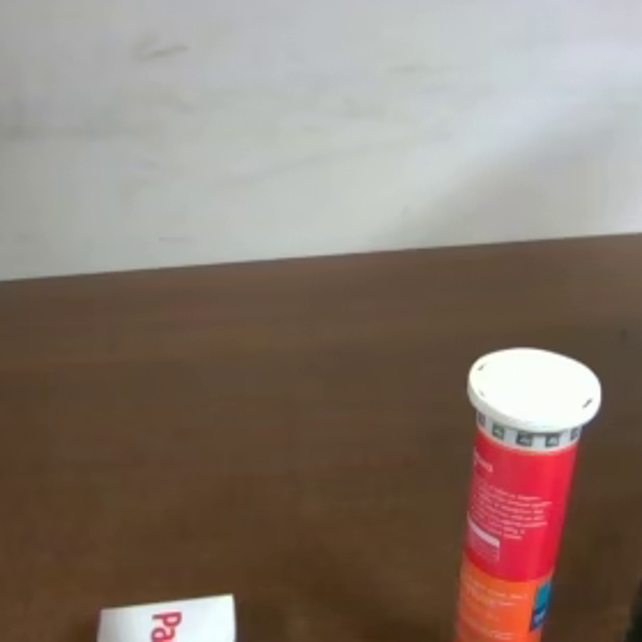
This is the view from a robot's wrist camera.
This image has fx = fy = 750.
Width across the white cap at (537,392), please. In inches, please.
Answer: ~1.4 in
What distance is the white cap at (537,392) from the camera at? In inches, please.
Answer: ~7.8 in
